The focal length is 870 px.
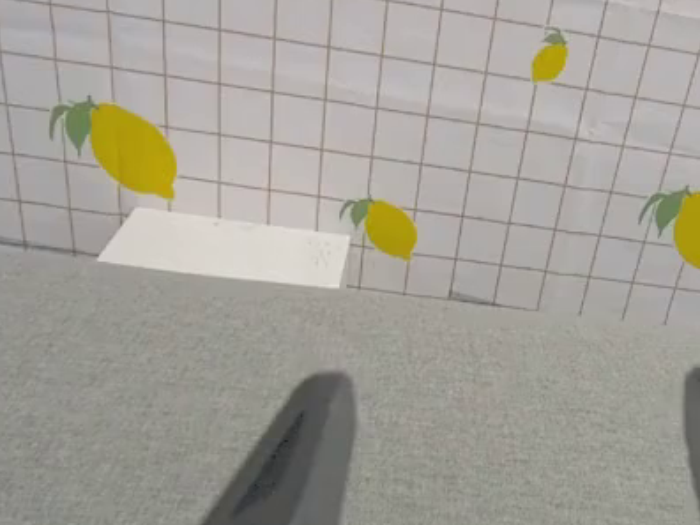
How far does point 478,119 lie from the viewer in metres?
0.860

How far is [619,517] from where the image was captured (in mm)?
268

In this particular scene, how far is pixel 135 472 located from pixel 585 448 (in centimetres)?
15.3

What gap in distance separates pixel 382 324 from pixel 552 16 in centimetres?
52.8

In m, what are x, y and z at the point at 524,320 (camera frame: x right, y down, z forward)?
(0.081, 0.027, 0.393)

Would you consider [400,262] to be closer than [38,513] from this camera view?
No

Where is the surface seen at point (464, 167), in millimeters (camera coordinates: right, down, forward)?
(117, -97, 885)

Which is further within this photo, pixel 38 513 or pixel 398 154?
pixel 398 154

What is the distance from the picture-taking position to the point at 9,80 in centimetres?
89.4

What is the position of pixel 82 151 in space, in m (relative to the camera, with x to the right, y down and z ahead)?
(-0.262, -0.109, 0.924)

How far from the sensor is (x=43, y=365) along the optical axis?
333 millimetres

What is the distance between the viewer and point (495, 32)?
82.1 centimetres

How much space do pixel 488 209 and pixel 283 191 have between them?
21.2 cm

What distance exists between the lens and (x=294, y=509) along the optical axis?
0.087 m

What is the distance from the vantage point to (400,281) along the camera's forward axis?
94.3cm

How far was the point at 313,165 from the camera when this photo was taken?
903 mm

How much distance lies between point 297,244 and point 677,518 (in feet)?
2.189

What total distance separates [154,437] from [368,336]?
0.345 ft

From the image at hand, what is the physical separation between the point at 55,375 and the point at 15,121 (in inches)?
25.62

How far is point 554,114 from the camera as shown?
2.789 ft
